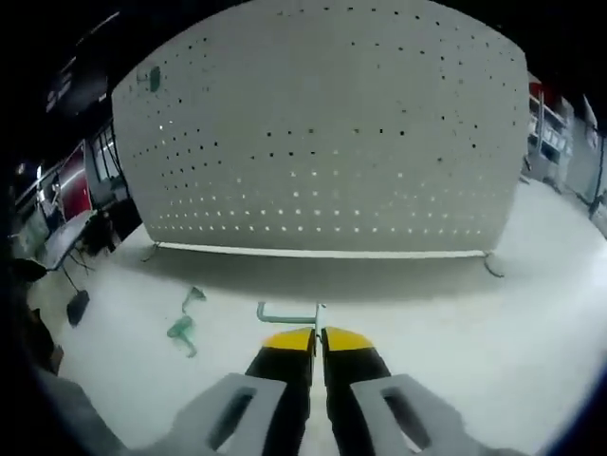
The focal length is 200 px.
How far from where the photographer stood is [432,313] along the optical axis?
0.199m

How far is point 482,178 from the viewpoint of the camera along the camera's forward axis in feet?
0.645

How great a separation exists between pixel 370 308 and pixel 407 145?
0.194 m

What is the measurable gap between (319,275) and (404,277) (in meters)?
0.119

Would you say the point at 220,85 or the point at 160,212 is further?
the point at 160,212

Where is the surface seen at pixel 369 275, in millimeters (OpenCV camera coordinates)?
(74, 57, 266)

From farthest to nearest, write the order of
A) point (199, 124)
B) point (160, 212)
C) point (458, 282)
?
point (160, 212)
point (458, 282)
point (199, 124)

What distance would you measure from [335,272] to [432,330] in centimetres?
15.3

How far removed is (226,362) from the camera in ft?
0.551

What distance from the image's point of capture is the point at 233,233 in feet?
0.987

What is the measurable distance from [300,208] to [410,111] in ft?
0.601

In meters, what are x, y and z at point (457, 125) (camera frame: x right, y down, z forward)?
(0.168, -0.128, 0.169)

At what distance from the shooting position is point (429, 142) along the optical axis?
7.45 inches

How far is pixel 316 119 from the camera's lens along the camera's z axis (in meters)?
0.195

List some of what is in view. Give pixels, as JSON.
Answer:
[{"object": "green hook assembly", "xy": [287, 319]}]

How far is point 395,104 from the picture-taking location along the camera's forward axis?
0.563 ft

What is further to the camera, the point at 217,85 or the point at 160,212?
the point at 160,212

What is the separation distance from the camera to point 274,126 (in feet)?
0.668
